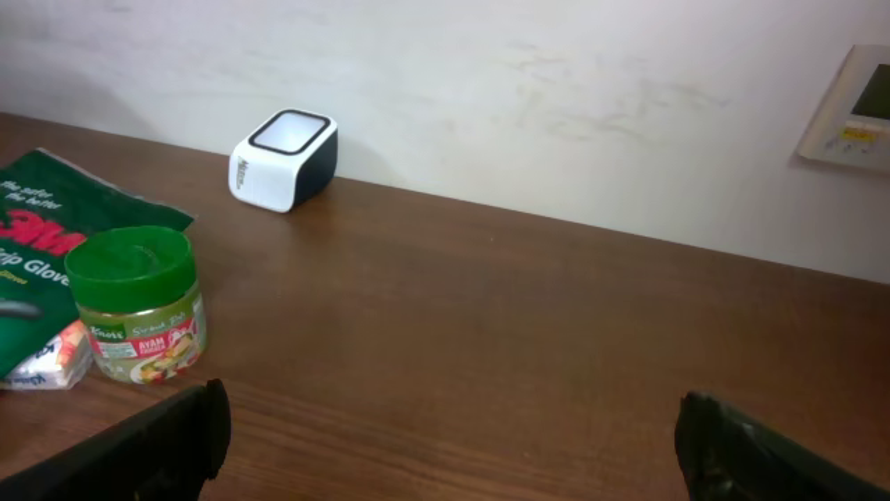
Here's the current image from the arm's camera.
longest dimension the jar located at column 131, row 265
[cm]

around 10.1cm

